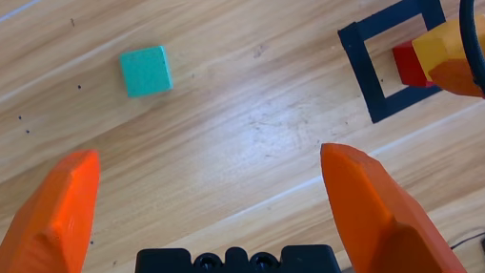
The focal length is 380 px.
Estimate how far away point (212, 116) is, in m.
0.383
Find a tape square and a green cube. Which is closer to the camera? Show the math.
Tape square: pixel (389, 52), depth ~ 37.2 cm
Green cube: pixel (146, 71), depth ~ 33.3 cm
Compare the depths: 33.3 < 37.2
Closer: green cube
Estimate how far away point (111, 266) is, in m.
0.412
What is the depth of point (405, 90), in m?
0.380
